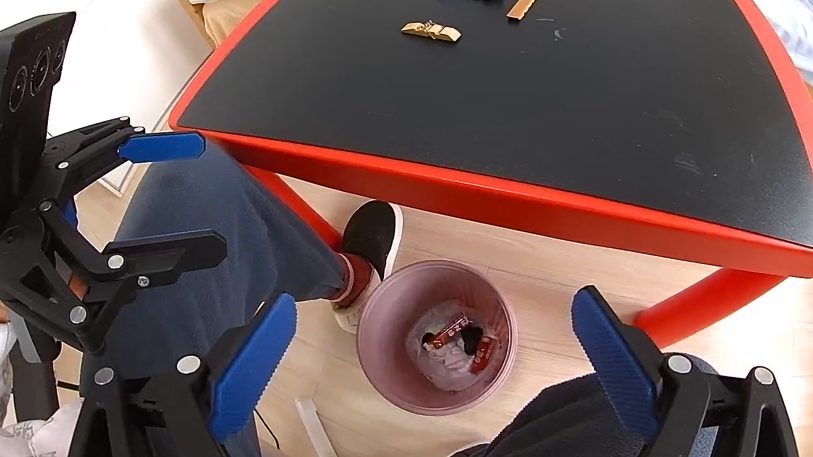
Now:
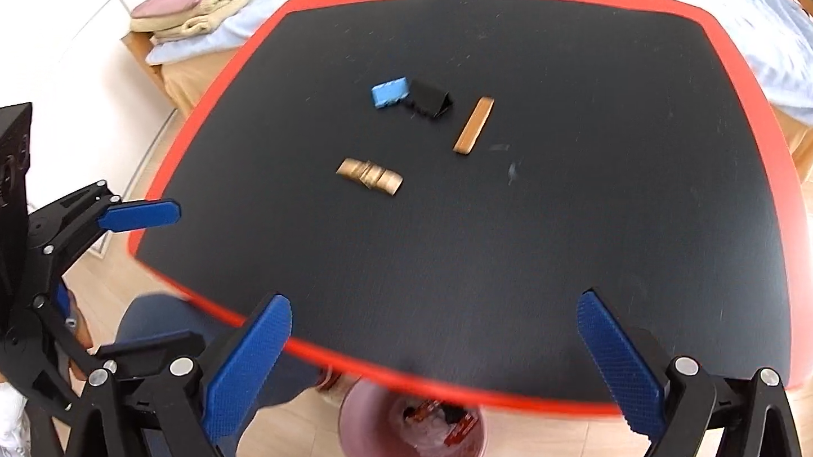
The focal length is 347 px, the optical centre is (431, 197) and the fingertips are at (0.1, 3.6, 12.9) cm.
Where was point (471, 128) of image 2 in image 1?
[521, 5]
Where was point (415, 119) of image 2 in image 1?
[470, 1]
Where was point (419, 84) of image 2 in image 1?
out of view
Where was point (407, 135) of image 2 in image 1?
[464, 9]
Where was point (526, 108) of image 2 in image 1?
[566, 0]
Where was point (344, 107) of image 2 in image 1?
out of view
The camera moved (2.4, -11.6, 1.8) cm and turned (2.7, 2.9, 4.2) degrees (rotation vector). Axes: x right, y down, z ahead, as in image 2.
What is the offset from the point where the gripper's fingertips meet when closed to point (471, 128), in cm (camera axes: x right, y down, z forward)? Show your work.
In image 1: (521, 5)
Lens distortion: too large to triangulate
Depth ≈ 28.0 cm
Right of the camera ≈ 3.3 cm
Down from the camera ≈ -5.7 cm
From the fingertips = (right, down, depth) − fingertips = (3.3, -5.7, 28.0) − (0.1, 3.6, 12.9) = (3.2, -9.3, 15.1) cm
Is that point where the fingertips would close? no
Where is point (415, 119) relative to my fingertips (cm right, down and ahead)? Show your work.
In image 1: (470, 1)
Lens distortion: too large to triangulate
Depth ≈ 30.1 cm
Right of the camera = (x − centre x) × depth / focal length = (415 − 431) × 30.1 / 347 = -1.4 cm
Down from the camera = (y − centre y) × depth / focal length = (119 − 197) × 30.1 / 347 = -6.8 cm
From the fingertips = (right, down, depth) − fingertips = (-1.4, -6.8, 30.1) − (0.1, 3.6, 12.9) = (-1.5, -10.4, 17.2) cm
Is that point where the fingertips would close? no
